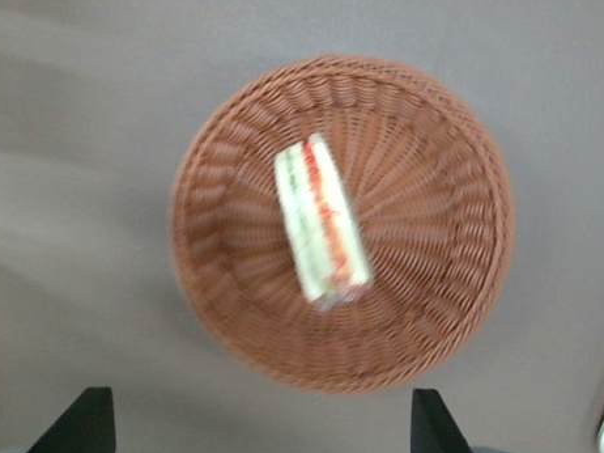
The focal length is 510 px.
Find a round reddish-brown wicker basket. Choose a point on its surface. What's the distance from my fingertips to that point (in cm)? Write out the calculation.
Where the fingertips would meet: pixel (266, 396), depth ≈ 16.3 cm
Round reddish-brown wicker basket: pixel (421, 166), depth ≈ 46.0 cm
Forward = object depth - fingertip depth = 46.0 - 16.3 = 29.7 cm
Right of the fingertips ≈ 11.9 cm
Down from the fingertips ≈ -11.3 cm
Straight-line distance = √(forward² + right² + down²) = √(29.7² + 11.9² + (-11.3)²) = 33.9 cm
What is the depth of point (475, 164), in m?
0.425
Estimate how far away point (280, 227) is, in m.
0.478
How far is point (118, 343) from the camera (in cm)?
51.9
